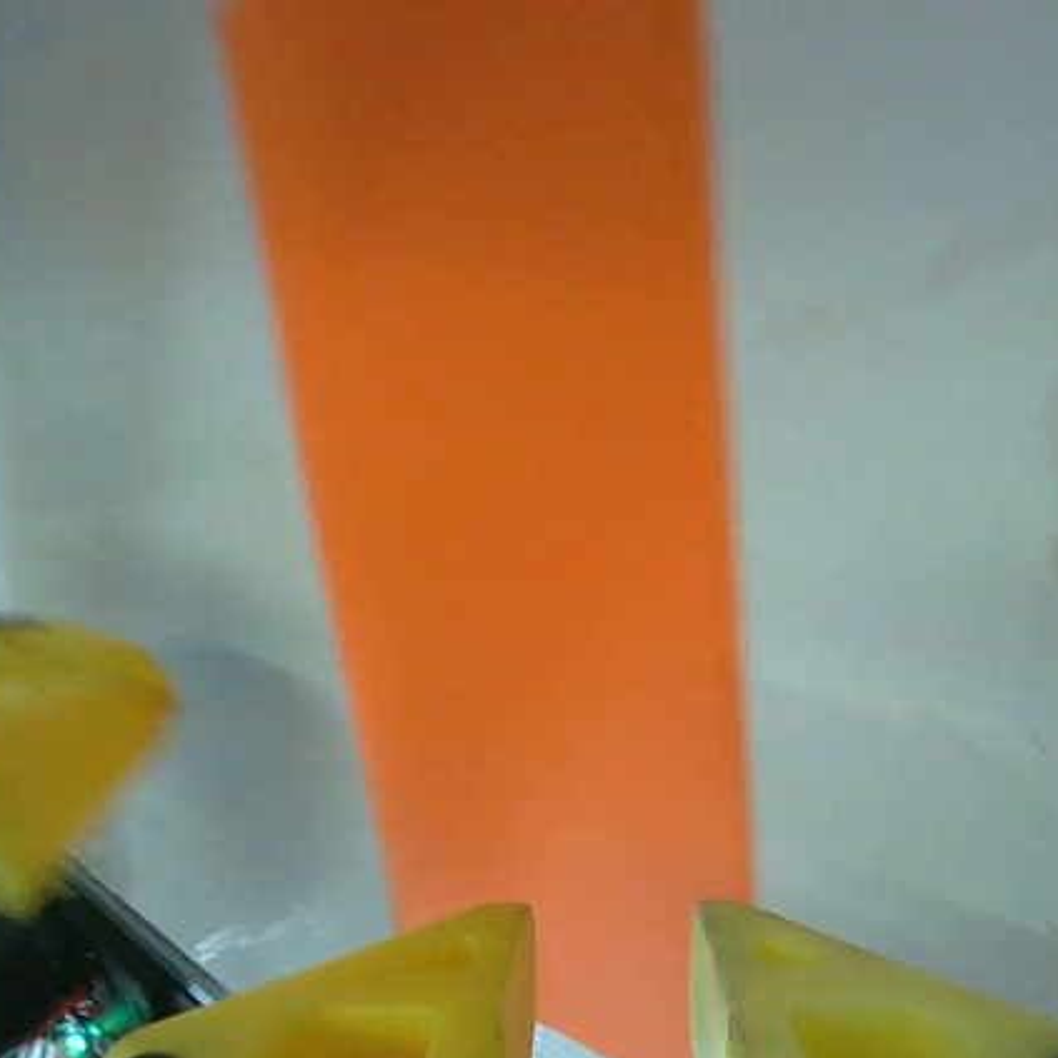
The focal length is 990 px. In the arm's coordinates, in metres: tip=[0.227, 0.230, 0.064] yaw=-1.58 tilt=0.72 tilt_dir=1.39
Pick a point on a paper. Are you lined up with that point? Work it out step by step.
Paper: at (506, 451)
Going straight down, the gripper lands at: (873, 747)
Gap right in the picture ~ -0.068 m
Gap up in the picture ~ 0.031 m
Picture right, in the arm's axes = (cos(yaw), sin(yaw)) = (cos(-1.58), sin(-1.58)) = (-0.009, -1.000)
Picture up, in the arm's axes = (-sin(yaw), cos(yaw)) = (1.000, -0.009)
Move = gap right * picture right + gap up * picture up = -0.068 * (-0.009, -1.000) + 0.031 * (1.000, -0.009) = (0.032, 0.068) m
New position = tip + move = (0.227, 0.230) + (0.032, 0.068) = (0.259, 0.298) m
Length of the move = sqrt(0.032**2 + 0.068**2) = 0.075 m
Lined up (within 0.02 m)? 0.075 >= 0.02, so no
